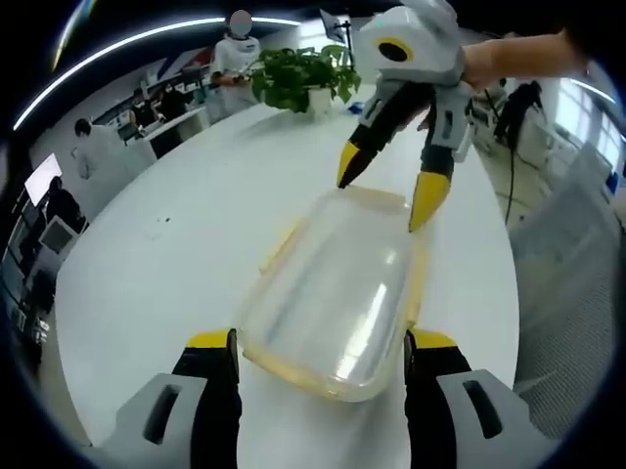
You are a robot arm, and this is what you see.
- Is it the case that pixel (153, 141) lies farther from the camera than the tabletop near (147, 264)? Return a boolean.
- True
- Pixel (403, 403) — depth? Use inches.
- 4.8 inches
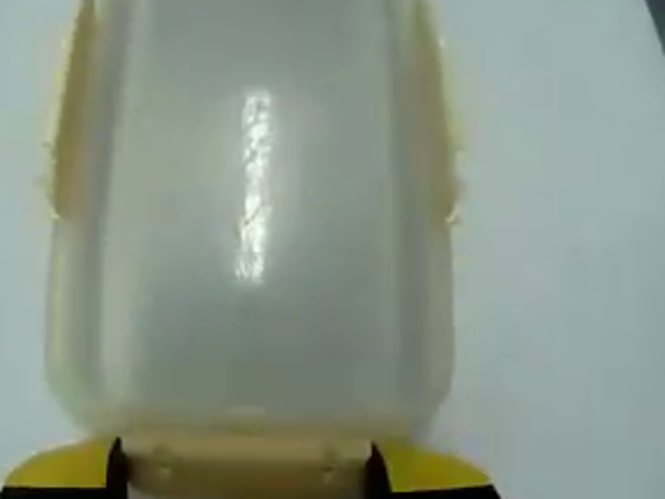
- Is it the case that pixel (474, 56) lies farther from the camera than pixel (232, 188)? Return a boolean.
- True
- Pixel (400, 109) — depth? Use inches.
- 6.1 inches
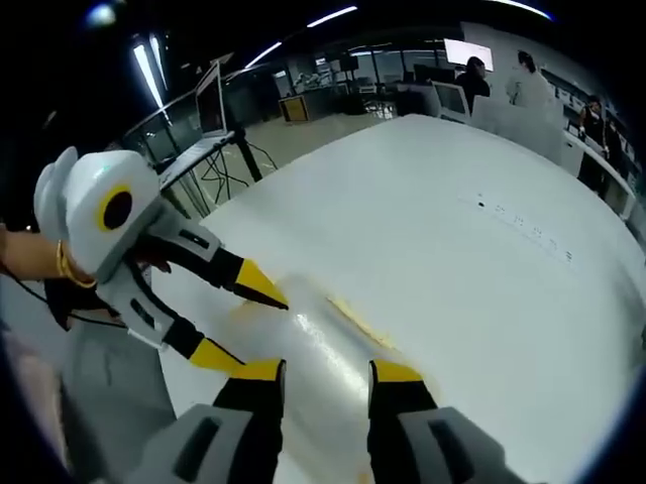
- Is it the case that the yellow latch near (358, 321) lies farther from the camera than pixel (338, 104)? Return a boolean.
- False
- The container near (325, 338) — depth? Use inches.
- 8.8 inches
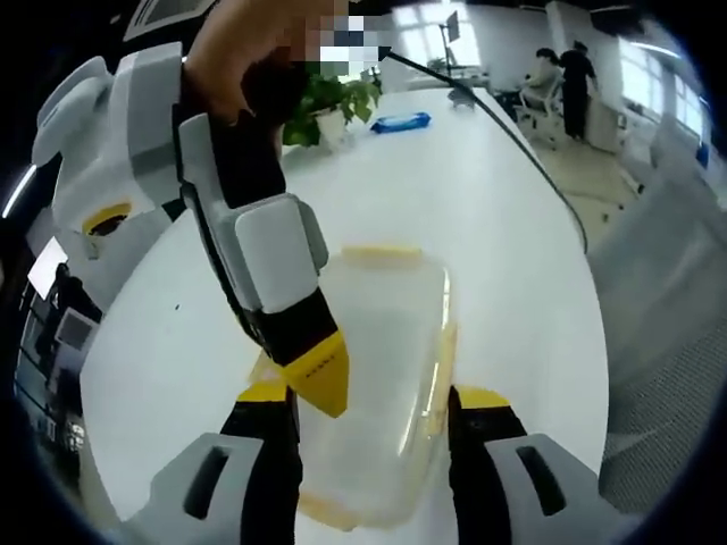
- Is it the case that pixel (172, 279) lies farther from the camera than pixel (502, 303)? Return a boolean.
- True
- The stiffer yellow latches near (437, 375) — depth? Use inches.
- 6.9 inches
